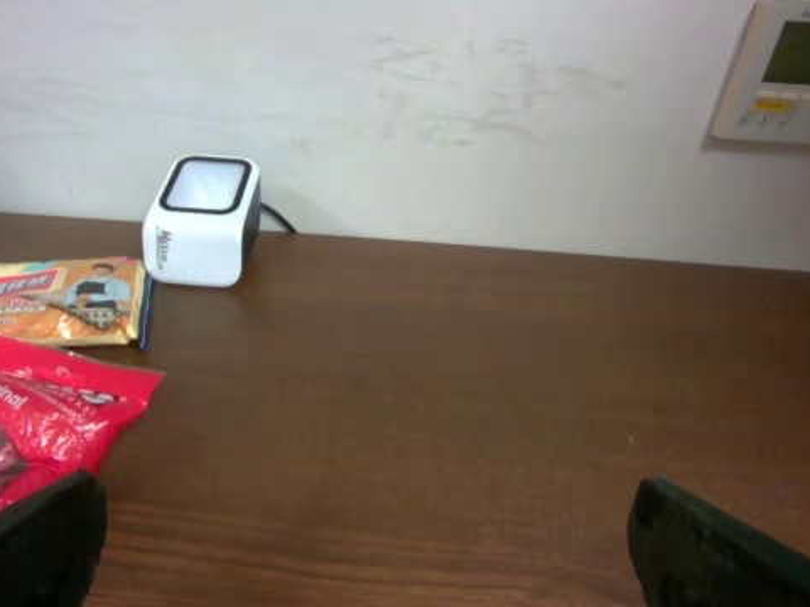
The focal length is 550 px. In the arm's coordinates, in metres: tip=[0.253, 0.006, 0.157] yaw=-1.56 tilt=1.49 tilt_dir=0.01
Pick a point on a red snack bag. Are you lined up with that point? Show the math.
Red snack bag: at (26, 415)
Spot straight below the gripper: below the image
Offset right in the image ~ -0.171 m
Offset up in the image ~ 0.149 m
Image right, in the arm's axes = (cos(yaw), sin(yaw)) = (cos(-1.56), sin(-1.56)) = (0.011, -1.000)
Image up, in the arm's axes = (-sin(yaw), cos(yaw)) = (1.000, 0.011)
Move = offset right * image right + offset up * image up = -0.171 * (0.011, -1.000) + 0.149 * (1.000, 0.011) = (0.147, 0.173) m
New position = tip + move = (0.253, 0.006) + (0.147, 0.173) = (0.400, 0.179) m
Distance to move = sqrt(0.147**2 + 0.173**2) = 0.227 m
Lined up (within 0.02 m)? 0.227 >= 0.02, so no
